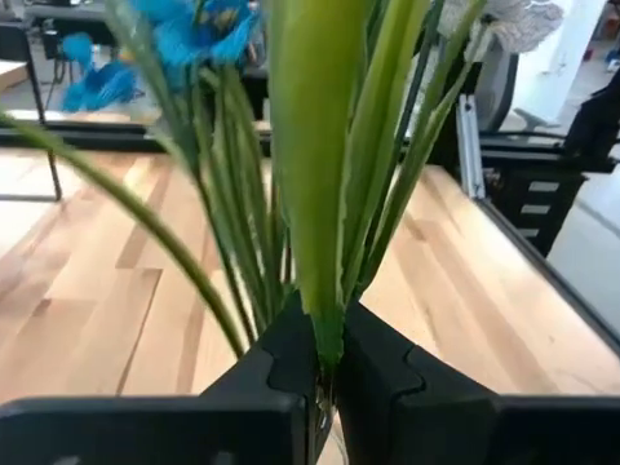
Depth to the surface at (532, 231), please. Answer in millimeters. 726mm
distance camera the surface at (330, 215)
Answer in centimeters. 7.0cm
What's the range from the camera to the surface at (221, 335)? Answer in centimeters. 31.9cm
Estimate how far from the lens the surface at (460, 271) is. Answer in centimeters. 42.3cm
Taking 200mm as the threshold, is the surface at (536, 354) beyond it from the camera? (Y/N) Y
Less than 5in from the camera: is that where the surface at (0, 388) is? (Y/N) N
